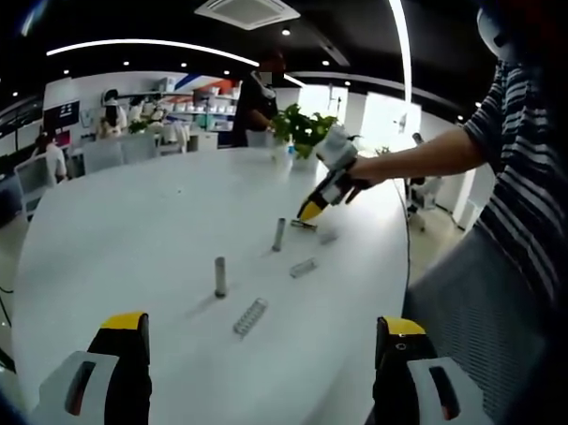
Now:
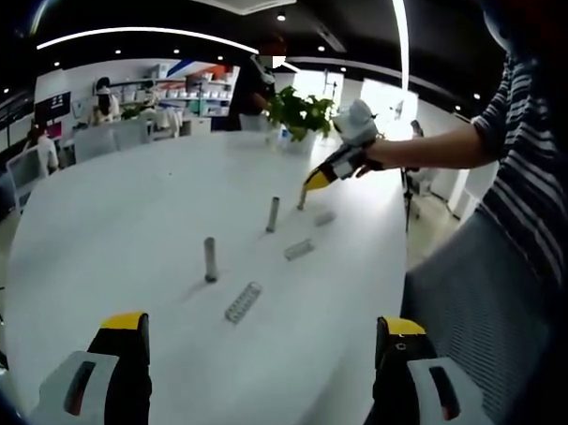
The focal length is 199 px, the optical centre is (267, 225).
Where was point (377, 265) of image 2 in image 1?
[378, 282]
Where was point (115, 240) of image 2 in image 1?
[126, 254]
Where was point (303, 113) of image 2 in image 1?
[308, 131]
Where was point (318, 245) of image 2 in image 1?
[321, 264]
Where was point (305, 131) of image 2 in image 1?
[310, 148]
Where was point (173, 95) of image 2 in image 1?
[181, 108]
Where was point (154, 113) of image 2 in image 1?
[161, 127]
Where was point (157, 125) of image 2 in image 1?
[165, 139]
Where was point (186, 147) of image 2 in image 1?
[193, 163]
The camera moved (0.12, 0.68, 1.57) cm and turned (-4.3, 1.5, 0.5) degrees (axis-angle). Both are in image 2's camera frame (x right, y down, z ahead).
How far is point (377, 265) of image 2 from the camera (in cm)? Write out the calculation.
Match in image 1: (378, 282)
Lens distortion: too large to triangulate
Estimated depth ≈ 27.9 cm
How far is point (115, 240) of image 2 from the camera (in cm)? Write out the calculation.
Match in image 1: (126, 254)
Lens distortion: too large to triangulate
Estimated depth ≈ 24.7 cm
